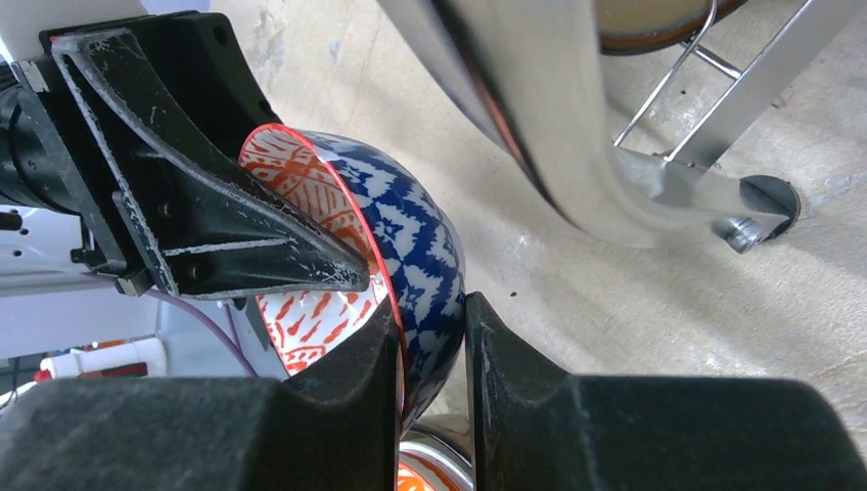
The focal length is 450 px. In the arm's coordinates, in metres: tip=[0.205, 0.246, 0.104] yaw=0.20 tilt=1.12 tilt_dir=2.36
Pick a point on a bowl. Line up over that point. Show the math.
Bowl: at (345, 183)
Spot straight below the gripper: (583, 278)
Gap right in the image ≈ 0.008 m (measured in the arm's xy plane; from this camera angle, the point appears left of the landing spot)
Gap up in the image ≈ 0.035 m
Image right, in the arm's axes = (cos(yaw), sin(yaw)) = (cos(0.20), sin(0.20)) = (0.980, 0.199)
Image up, in the arm's axes = (-sin(yaw), cos(yaw)) = (-0.199, 0.980)
Move = gap right × image right + gap up × image up = 0.008 × (0.980, 0.199) + 0.035 × (-0.199, 0.980) = (0.001, 0.036) m
Target = tip + move = (0.205, 0.246) + (0.001, 0.036) = (0.206, 0.282) m
Distance to move = √(0.001² + 0.036²) = 0.036 m
Lined up to begin with (within 0.02 m)? 0.036 ≥ 0.02, so no
